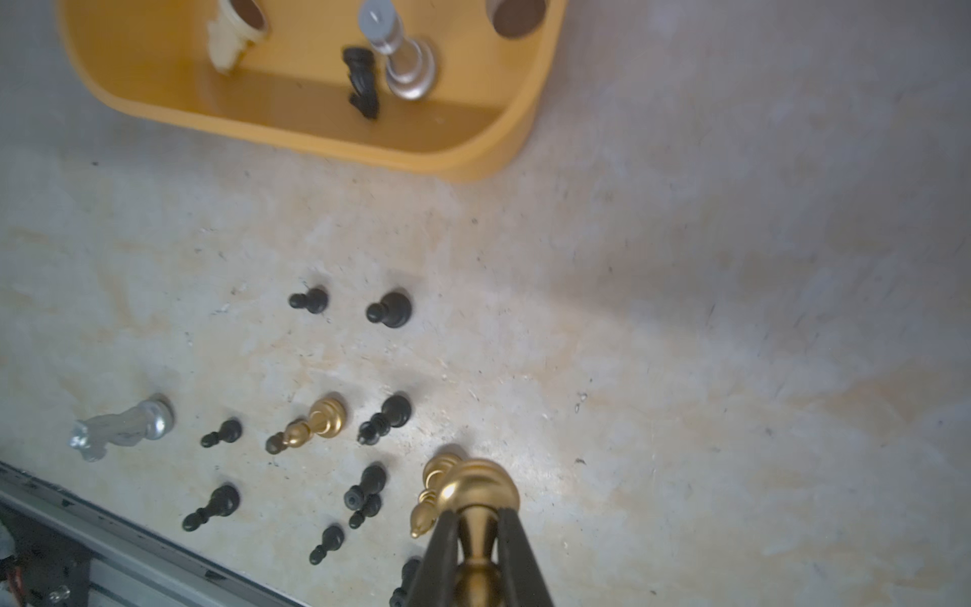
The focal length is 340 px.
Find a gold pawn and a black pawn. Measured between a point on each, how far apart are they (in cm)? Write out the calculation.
Gold pawn: at (433, 466), depth ≈ 20.9 cm
Black pawn: at (392, 310), depth ≈ 20.0 cm
Difference in the image plane ≈ 9.2 cm
Depth difference = 20.9 - 20.0 = 0.9 cm
Total distance = sqrt(difference in the image plane^2 + depth difference^2) = sqrt(9.2^2 + 0.9^2) = 9.2 cm
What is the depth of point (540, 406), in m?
0.204
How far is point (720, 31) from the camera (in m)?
0.166
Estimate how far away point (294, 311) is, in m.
0.233
